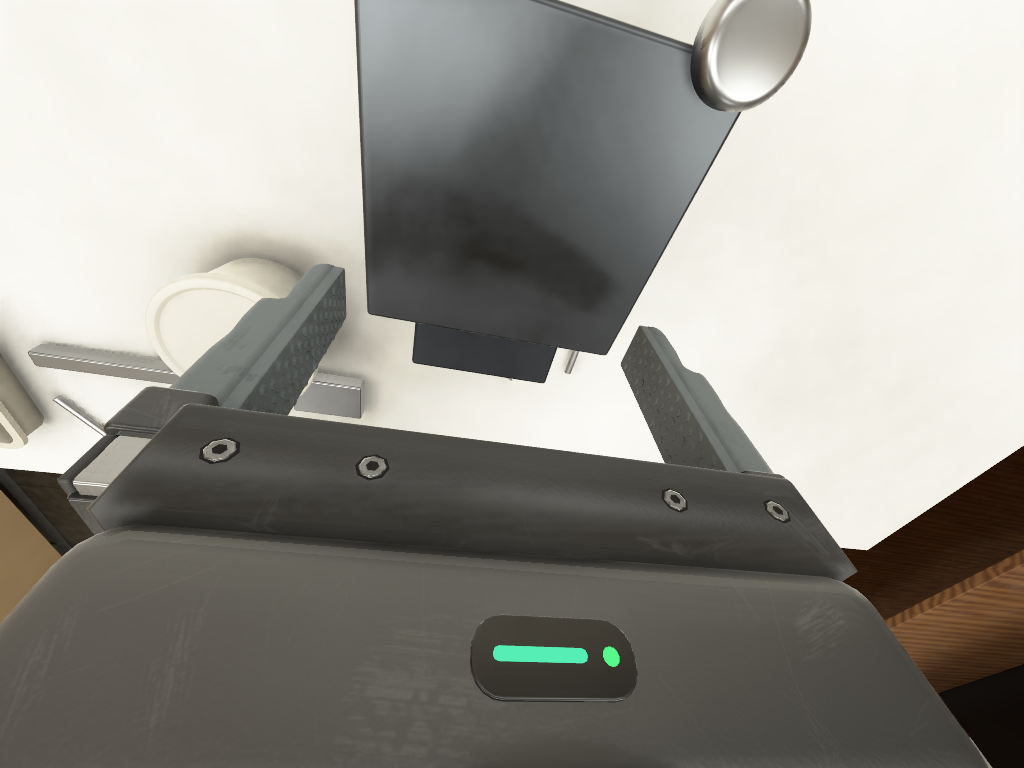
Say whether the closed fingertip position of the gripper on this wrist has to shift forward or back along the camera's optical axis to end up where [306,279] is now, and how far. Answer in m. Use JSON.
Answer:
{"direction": "back", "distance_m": 0.029}

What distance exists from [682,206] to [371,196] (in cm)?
11.5

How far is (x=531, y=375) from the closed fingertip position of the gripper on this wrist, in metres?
0.085

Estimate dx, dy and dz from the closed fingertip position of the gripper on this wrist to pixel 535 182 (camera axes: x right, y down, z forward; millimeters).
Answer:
(14, -48, -12)

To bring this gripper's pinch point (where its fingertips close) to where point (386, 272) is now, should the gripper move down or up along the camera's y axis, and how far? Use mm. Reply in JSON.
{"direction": "up", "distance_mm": 23}

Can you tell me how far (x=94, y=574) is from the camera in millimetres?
40

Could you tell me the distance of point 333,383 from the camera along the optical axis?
0.314 metres

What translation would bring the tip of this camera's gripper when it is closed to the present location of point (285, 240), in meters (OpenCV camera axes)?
(-0.142, -0.069, 0.104)

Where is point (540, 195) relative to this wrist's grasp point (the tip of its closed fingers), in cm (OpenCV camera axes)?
(1.6, -4.4, -0.8)

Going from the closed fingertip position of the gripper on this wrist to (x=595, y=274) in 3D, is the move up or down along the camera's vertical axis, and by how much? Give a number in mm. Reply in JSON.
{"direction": "up", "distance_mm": 22}

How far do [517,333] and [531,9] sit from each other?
114mm

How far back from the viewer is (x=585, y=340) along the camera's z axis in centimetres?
19.3

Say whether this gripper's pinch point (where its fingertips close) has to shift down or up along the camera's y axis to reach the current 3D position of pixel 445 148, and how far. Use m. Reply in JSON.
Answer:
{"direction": "up", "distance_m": 0.055}

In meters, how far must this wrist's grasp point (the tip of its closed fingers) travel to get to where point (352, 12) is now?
0.177

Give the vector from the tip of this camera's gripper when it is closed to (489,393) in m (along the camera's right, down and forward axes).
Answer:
(-0.014, 0.033, 0.192)

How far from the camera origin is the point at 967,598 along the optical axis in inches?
32.49

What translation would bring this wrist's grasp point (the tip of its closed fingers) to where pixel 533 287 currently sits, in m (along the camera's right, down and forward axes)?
(0.015, -0.018, 0.020)

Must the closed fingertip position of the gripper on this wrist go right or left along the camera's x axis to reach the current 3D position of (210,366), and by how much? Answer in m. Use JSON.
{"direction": "left", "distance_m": 0.059}

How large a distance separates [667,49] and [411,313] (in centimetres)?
13.1

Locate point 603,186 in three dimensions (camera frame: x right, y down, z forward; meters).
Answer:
(0.033, -0.071, 0.140)
